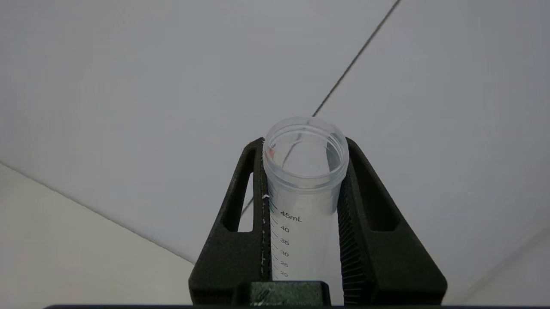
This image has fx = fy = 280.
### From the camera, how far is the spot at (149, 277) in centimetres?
About 39.2 cm.

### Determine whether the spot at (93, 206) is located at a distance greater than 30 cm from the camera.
yep

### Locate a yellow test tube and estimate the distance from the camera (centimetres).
The camera can't see the yellow test tube from here.

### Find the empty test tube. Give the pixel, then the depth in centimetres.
(300, 201), 14.0 cm

